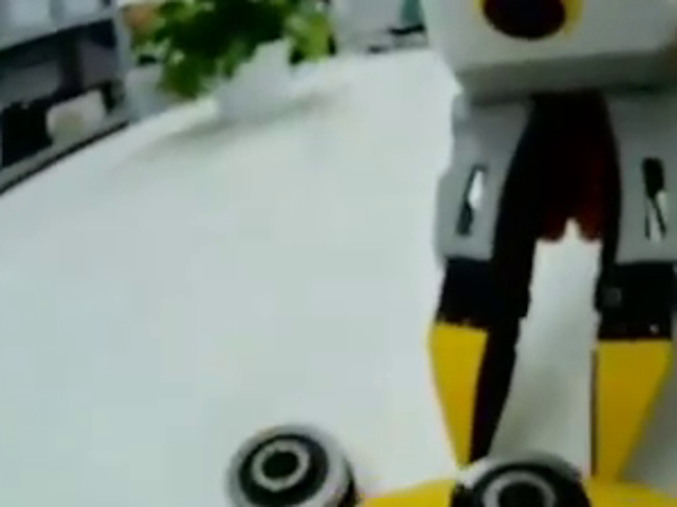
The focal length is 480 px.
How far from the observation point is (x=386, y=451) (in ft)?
0.539

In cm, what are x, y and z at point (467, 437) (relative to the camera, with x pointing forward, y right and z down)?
(13.7, 3.7, 5.7)

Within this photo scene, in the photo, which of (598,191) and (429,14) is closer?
(429,14)

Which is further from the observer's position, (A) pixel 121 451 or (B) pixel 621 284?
(A) pixel 121 451

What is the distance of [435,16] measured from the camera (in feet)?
0.410

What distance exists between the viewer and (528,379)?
0.178 meters

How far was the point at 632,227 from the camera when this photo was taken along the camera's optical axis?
11.7 centimetres

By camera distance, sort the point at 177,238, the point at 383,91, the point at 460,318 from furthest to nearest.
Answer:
the point at 383,91, the point at 177,238, the point at 460,318

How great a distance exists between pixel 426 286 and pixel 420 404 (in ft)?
0.285

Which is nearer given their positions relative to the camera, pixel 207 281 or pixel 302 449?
pixel 302 449

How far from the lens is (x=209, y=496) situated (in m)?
0.162

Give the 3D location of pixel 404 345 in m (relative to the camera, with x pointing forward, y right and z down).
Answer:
(0.216, 0.029, 0.042)

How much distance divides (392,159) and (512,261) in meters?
0.334

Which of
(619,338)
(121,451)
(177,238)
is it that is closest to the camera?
(619,338)

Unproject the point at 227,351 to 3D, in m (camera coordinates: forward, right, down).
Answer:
(0.241, -0.059, 0.049)

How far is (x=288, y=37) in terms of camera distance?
765 mm

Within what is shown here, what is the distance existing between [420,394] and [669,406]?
0.099 metres

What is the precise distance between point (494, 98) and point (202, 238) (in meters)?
0.283

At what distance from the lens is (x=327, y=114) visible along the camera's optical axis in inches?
29.47

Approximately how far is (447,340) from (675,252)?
0.075m

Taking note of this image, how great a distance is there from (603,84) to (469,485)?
0.430 ft

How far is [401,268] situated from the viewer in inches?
10.95

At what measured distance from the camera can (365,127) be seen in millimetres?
616
